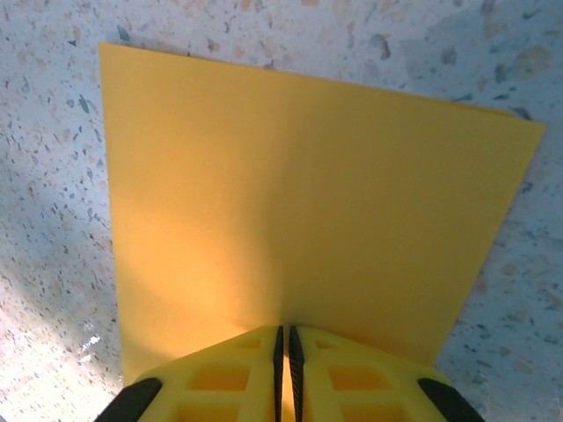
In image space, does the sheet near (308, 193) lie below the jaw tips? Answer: No.
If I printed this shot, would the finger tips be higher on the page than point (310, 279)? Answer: No.
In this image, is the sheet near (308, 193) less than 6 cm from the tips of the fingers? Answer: Yes.
